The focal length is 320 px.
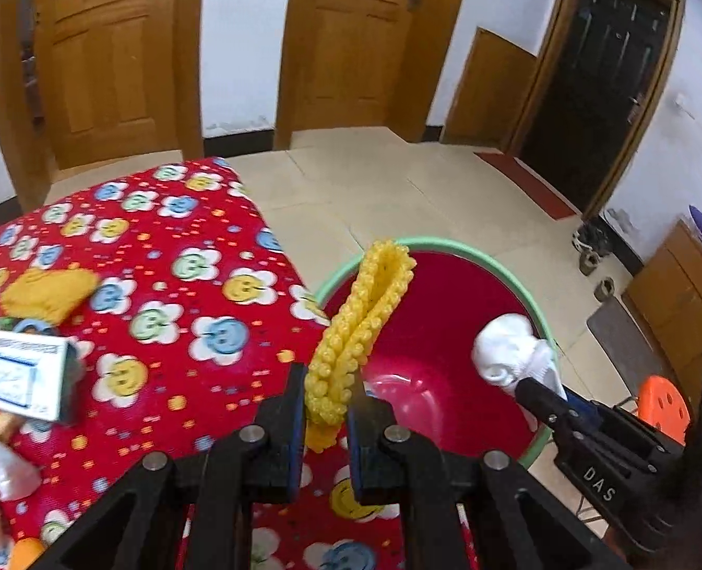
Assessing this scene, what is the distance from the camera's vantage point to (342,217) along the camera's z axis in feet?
3.981

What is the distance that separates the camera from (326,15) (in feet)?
3.921

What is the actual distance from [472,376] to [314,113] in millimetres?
1712

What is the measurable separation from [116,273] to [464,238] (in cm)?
129.0

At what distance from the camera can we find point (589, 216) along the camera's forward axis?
1762 mm

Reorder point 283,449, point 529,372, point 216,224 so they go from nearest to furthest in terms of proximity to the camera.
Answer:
1. point 283,449
2. point 529,372
3. point 216,224

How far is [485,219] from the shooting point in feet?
4.729

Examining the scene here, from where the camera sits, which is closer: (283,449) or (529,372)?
(283,449)

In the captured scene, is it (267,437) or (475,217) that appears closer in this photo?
(267,437)

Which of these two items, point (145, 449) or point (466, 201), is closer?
point (145, 449)

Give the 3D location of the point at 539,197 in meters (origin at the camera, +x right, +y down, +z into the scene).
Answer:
(1.277, -0.584, 1.835)

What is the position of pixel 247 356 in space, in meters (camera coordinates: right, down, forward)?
(-0.063, 0.044, 0.188)

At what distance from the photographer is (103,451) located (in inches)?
4.86

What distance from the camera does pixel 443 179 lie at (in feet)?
5.312

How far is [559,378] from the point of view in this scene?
0.179 meters

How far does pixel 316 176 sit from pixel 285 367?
4.329 feet

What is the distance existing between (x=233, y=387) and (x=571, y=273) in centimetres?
165.7

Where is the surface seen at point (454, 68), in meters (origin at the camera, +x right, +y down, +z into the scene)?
(0.649, -1.302, 1.544)

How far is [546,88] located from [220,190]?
103.04 inches

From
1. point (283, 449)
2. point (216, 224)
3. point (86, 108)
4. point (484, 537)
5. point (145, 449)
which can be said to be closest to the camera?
point (484, 537)

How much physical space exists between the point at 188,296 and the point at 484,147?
2.558m

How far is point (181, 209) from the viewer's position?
0.269m

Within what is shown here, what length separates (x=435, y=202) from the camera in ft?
4.705
